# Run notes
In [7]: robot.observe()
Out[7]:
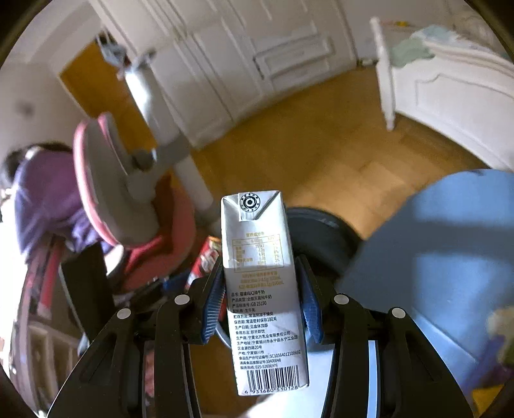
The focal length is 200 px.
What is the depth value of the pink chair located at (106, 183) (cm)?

37.4 centimeters

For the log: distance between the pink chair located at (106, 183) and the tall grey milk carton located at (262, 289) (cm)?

47.5 centimeters

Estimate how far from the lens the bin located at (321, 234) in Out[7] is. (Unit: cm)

38.0 centimeters

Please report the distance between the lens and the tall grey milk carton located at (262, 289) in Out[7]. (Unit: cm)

9.7 centimeters

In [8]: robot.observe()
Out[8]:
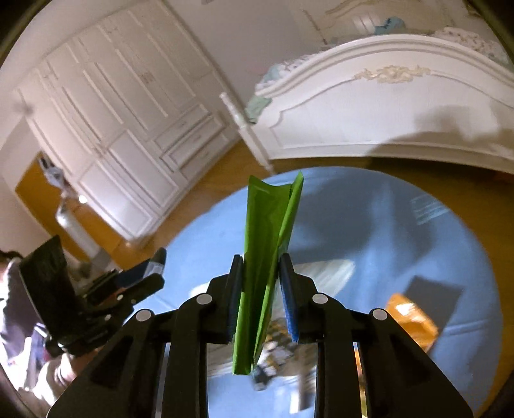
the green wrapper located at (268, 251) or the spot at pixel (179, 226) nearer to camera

The green wrapper located at (268, 251)

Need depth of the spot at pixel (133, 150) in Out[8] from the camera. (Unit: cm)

166.1 centimeters

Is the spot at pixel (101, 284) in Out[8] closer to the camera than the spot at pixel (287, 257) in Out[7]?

No

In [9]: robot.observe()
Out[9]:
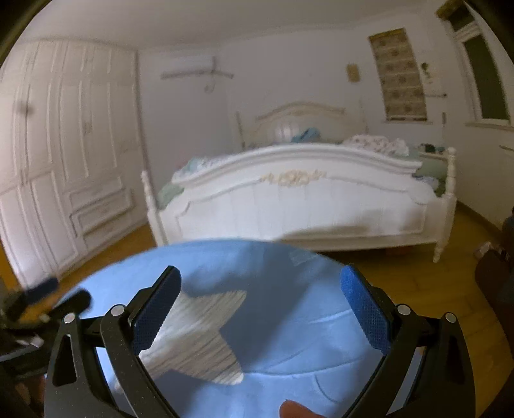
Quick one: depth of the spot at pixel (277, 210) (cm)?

104.6 centimeters

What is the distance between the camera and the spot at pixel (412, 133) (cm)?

197.1 centimeters

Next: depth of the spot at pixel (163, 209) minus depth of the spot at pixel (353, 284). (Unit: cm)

112.8 centimeters

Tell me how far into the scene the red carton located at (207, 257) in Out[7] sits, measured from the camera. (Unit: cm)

23.3 centimeters

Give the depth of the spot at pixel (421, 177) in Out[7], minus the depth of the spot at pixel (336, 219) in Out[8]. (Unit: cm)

48.6 centimeters

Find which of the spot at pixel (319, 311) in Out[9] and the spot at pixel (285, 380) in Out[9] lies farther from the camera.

The spot at pixel (319, 311) in Out[9]

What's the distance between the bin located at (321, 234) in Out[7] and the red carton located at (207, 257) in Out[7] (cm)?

23.8 centimeters

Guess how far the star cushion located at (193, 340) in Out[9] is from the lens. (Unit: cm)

19.2 centimeters

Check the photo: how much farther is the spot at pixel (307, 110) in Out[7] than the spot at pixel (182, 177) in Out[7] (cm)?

82.1 centimeters

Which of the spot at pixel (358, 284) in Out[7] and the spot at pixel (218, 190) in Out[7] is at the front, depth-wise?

The spot at pixel (358, 284) in Out[7]

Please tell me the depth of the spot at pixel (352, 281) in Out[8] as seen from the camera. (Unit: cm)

17.7 centimeters

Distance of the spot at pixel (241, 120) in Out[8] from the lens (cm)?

116.0 centimeters

